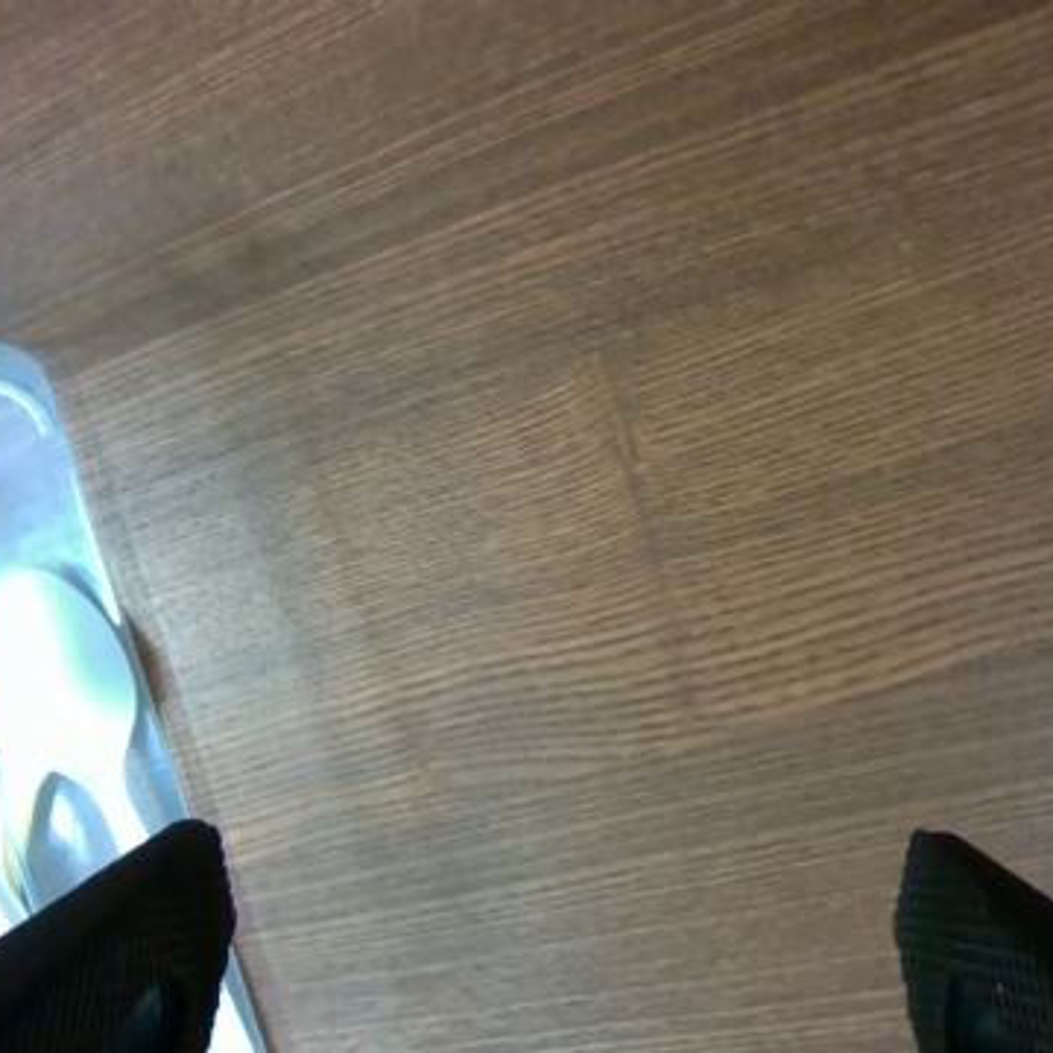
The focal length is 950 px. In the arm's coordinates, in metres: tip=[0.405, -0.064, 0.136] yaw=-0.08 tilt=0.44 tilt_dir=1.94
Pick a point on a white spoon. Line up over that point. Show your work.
White spoon: at (59, 688)
Spot straight below the gripper: (680, 645)
Error right in the image ~ -0.176 m
Error up in the image ~ -0.019 m
Image right, in the arm's axes = (cos(yaw), sin(yaw)) = (cos(-0.08), sin(-0.08)) = (0.997, -0.080)
Image up, in the arm's axes = (-sin(yaw), cos(yaw)) = (0.080, 0.997)
Move = error right * image right + error up * image up = -0.176 * (0.997, -0.080) + (-0.019) * (0.080, 0.997) = (-0.177, -0.005) m
Target = tip + move = (0.405, -0.064) + (-0.177, -0.005) = (0.228, -0.069) m
Distance to move = sqrt((-0.177)**2 + (-0.005)**2) = 0.177 m
Lined up before the move (within 0.02 m)? 0.177 >= 0.02, so no
